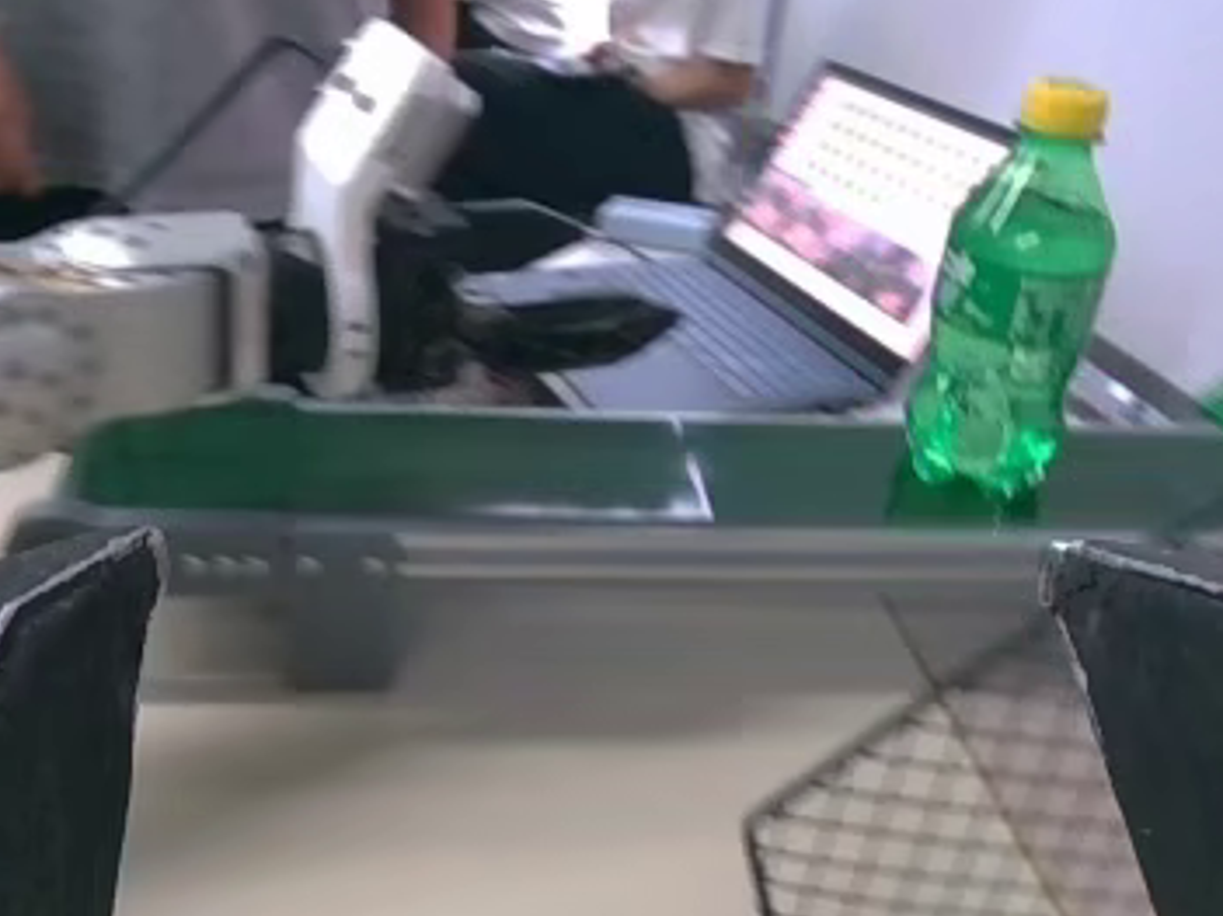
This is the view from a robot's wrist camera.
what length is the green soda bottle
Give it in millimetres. 154 mm
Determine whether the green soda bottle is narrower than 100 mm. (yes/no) yes
